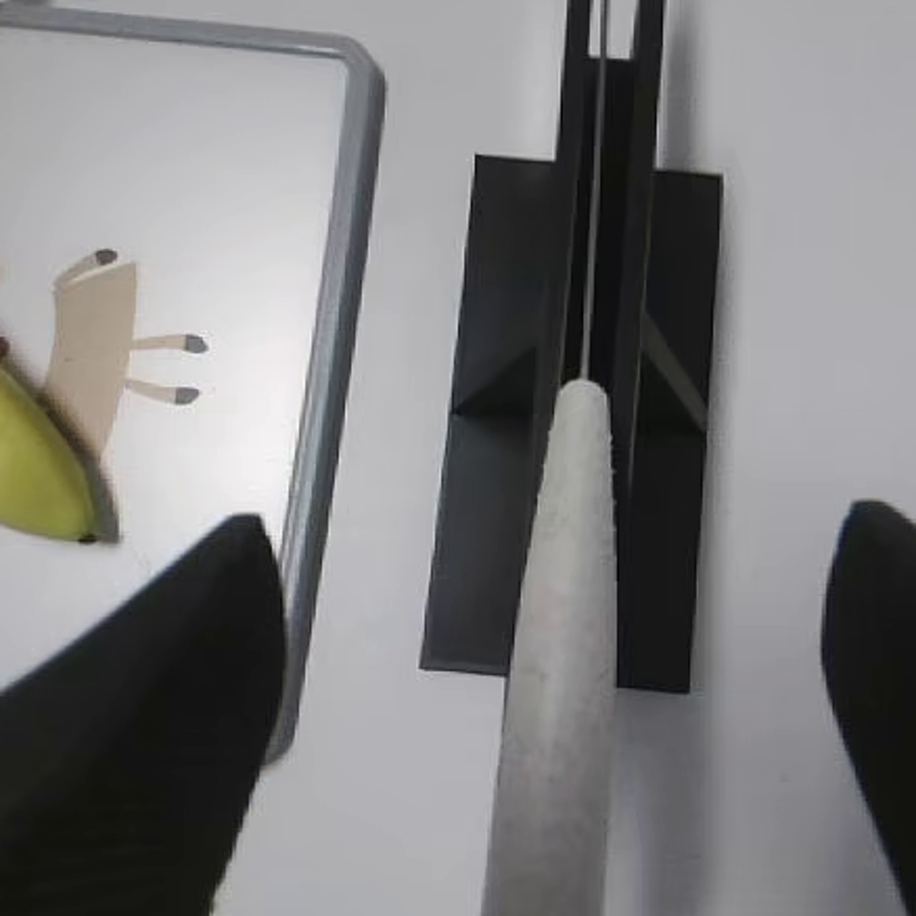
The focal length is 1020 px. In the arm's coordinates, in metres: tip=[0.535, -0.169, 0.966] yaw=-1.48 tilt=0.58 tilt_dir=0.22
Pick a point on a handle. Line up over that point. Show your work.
Handle: pixel (563, 626)
Spot straight below the gripper: (580, 573)
Error right in the picture ≈ -0.003 m
Error up in the picture ≈ -0.009 m
Picture right, in the arm's axes = (cos(yaw), sin(yaw)) = (cos(-1.48), sin(-1.48)) = (0.091, -0.996)
Picture up, in the arm's axes = (-sin(yaw), cos(yaw)) = (0.996, 0.091)
Move = error right · picture right + error up · picture up = -0.003 · (0.091, -0.996) + (-0.009) · (0.996, 0.091) = (-0.009, 0.002) m
Target = tip + move = (0.535, -0.169) + (-0.009, 0.002) = (0.526, -0.167) m
Distance to move = √((-0.009)² + 0.002²) = 0.009 m
Lined up before the move (within 0.02 m)? 0.009 < 0.02, so yes
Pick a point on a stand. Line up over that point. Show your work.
Stand: pixel (569, 331)
Spot straight below the gripper: (580, 573)
Error right in the picture ≈ -0.002 m
Error up in the picture ≈ 0.043 m
Picture right, in the arm's axes = (cos(yaw), sin(yaw)) = (cos(-1.48), sin(-1.48)) = (0.091, -0.996)
Picture up, in the arm's axes = (-sin(yaw), cos(yaw)) = (0.996, 0.091)
Move = error right · picture right + error up · picture up = -0.002 · (0.091, -0.996) + 0.043 · (0.996, 0.091) = (0.043, 0.006) m
Target = tip + move = (0.535, -0.169) + (0.043, 0.006) = (0.578, -0.163) m
Distance to move = √(0.043² + 0.006²) = 0.043 m
Lined up before the move (within 0.02 m)? 0.043 ≥ 0.02, so no
